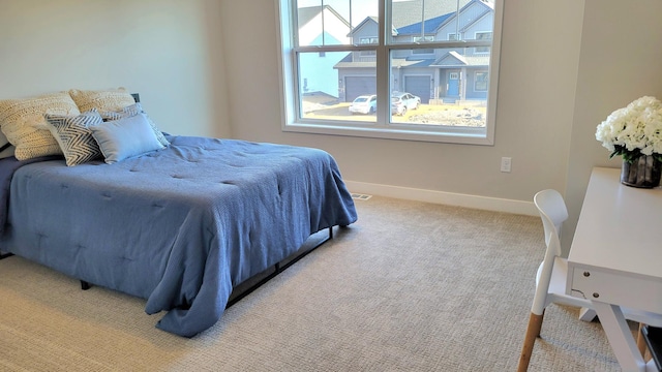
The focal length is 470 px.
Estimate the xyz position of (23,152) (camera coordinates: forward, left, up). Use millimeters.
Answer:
(2926, 1906, 208)

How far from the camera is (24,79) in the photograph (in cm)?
320

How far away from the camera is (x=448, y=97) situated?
3891 millimetres

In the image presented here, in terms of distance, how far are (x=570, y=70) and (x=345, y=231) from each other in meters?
1.94

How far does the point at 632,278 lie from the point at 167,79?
3885 millimetres

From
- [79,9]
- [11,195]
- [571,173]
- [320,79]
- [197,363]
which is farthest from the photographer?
[320,79]

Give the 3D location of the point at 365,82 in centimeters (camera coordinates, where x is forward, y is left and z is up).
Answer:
(424, -31, 93)

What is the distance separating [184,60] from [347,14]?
5.05 ft

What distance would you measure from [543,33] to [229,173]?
240 centimetres

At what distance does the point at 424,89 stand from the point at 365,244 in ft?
5.04

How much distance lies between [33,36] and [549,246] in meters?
3.43

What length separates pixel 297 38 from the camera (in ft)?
14.8

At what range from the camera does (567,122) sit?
11.2 feet

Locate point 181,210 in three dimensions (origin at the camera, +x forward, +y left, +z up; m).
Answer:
(2.25, 0.71, -0.12)

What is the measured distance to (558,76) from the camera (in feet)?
11.0

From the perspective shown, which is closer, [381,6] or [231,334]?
[231,334]

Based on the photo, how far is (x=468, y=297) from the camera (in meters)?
2.51

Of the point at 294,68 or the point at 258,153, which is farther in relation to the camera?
the point at 294,68

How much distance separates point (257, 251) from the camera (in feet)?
8.39

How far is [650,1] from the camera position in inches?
83.0

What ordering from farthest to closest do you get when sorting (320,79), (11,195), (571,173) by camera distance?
(320,79) > (11,195) > (571,173)

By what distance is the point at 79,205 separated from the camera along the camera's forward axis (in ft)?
8.34

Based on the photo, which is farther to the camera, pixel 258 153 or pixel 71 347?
pixel 258 153
